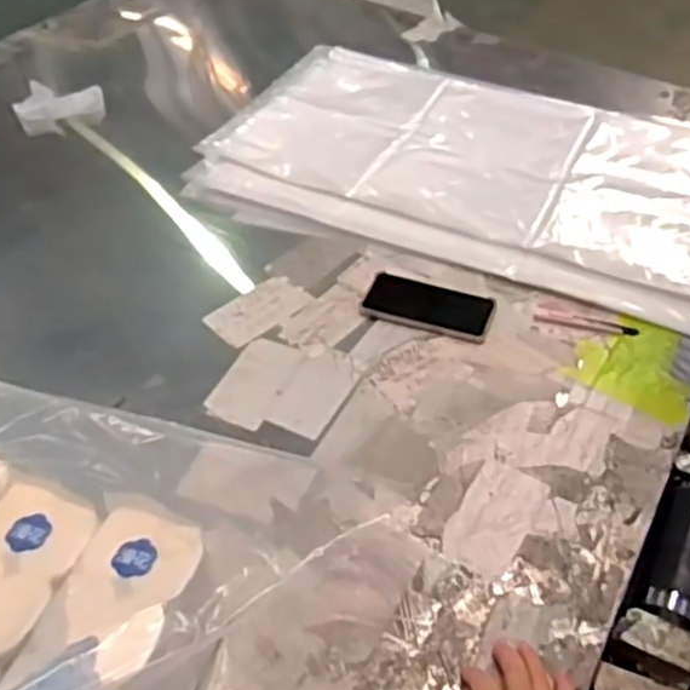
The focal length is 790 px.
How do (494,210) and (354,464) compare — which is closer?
(354,464)

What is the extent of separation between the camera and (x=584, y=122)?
4.120 feet

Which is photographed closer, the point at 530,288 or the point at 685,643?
the point at 685,643

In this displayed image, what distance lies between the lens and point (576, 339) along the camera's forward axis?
968 millimetres

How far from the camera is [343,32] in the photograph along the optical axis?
1585 millimetres

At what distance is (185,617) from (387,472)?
0.282 m

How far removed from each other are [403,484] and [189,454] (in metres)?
0.231

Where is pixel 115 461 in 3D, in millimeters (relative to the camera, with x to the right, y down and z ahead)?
(-165, 84, 608)

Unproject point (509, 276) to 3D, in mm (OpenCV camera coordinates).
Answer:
(222, -93, 1046)

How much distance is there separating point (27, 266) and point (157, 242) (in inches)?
7.25

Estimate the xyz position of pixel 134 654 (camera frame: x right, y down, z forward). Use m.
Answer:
(-0.148, 0.222, 0.605)

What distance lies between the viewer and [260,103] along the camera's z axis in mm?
1345

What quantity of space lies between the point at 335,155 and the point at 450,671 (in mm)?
777

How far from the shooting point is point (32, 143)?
4.375 feet

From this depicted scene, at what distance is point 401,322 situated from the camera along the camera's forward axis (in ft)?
3.269

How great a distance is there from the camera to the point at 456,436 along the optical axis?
874 millimetres

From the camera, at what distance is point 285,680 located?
0.710 m

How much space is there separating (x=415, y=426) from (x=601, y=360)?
24.9 centimetres

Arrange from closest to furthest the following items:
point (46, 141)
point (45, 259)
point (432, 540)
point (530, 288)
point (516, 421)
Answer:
point (432, 540) < point (516, 421) < point (530, 288) < point (45, 259) < point (46, 141)

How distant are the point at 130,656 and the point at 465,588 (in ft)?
1.014

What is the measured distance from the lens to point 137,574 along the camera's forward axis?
2.139 ft

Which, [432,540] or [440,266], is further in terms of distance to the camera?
[440,266]

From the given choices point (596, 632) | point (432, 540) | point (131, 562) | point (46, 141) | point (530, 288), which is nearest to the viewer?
point (131, 562)
